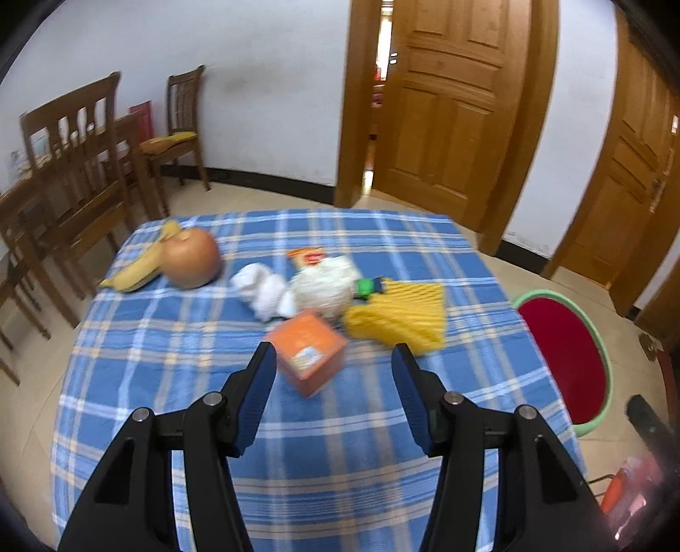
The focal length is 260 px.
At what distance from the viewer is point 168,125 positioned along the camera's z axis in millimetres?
1339

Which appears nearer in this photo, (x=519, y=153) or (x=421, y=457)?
(x=421, y=457)

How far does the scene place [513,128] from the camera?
0.96 metres

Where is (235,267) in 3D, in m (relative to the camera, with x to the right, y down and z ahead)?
(-0.124, -0.016, 0.303)

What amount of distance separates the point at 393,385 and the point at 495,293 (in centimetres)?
20.4

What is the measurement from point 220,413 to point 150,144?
1.84m

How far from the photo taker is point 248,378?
0.281 feet

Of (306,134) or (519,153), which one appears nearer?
(519,153)

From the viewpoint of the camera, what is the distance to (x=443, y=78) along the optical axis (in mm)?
1023

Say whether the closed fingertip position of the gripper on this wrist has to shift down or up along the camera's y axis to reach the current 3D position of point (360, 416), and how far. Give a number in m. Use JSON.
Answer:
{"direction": "down", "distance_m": 0.075}

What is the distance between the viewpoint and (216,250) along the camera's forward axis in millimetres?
268

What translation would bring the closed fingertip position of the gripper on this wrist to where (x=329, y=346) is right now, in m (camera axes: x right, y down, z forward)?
(-0.005, 0.012, 0.051)

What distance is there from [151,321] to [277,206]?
1.38m

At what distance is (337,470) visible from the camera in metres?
0.16

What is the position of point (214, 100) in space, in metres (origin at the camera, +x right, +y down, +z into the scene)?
(-0.799, -1.176, 1.262)

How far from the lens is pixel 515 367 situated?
8.86 inches

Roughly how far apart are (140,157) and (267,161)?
806 mm

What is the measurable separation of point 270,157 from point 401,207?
885mm

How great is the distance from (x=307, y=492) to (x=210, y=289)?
0.23 metres

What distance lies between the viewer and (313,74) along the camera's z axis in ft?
3.35

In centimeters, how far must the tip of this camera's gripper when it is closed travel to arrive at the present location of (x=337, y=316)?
8.1

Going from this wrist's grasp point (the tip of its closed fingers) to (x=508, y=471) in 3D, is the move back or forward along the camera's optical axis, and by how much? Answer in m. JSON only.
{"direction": "back", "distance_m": 0.086}

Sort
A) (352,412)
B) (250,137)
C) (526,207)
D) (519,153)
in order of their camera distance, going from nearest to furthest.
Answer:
1. (352,412)
2. (519,153)
3. (526,207)
4. (250,137)

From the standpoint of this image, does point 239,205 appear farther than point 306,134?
Yes

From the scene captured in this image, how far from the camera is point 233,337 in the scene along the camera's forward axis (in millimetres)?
234

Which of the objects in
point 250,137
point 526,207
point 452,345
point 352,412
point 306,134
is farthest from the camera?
point 250,137

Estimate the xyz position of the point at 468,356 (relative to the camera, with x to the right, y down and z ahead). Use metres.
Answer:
(0.134, 0.077, 0.236)
